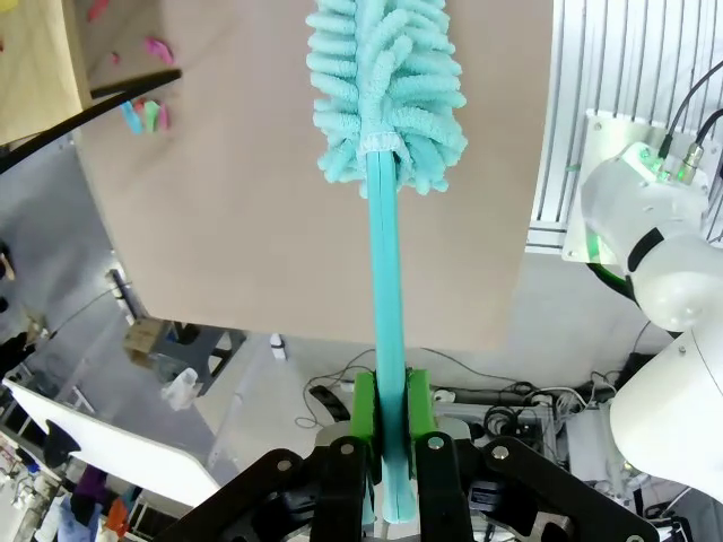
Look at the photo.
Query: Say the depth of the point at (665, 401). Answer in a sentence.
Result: The point at (665, 401) appears at a camera distance of 27.0 cm.
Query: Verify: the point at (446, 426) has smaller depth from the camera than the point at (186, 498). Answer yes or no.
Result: Yes
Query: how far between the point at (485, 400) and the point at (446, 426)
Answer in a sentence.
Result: The distance separating the point at (485, 400) and the point at (446, 426) is roughly 202.3 cm.
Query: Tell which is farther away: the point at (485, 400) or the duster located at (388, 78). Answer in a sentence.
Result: Ranking the point at (485, 400) and the duster located at (388, 78) by depth, the farther comes out as the point at (485, 400).
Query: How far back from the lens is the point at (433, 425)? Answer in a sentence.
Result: The z-distance from the camera to the point at (433, 425) is 11.3 cm.
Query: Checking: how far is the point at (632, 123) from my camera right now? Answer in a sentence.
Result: Relative to the camera, the point at (632, 123) sits at a depth of 45.5 cm.
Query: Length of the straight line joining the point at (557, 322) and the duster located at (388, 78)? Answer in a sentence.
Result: Taking depth into account, the point at (557, 322) and the duster located at (388, 78) are 172.9 cm apart.
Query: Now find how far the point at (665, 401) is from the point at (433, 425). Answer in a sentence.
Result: From the point at (433, 425) to the point at (665, 401) it is 28.8 cm.
